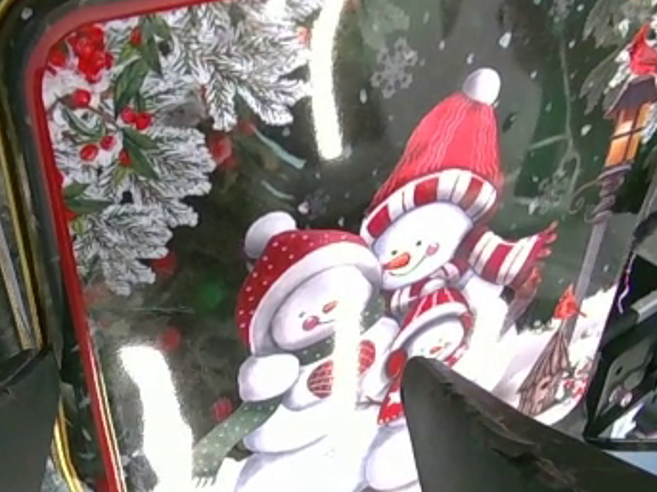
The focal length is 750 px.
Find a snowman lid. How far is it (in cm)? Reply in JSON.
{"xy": [290, 255], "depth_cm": 15.3}
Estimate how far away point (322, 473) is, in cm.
19.9
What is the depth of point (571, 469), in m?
0.09
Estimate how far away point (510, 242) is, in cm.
18.7
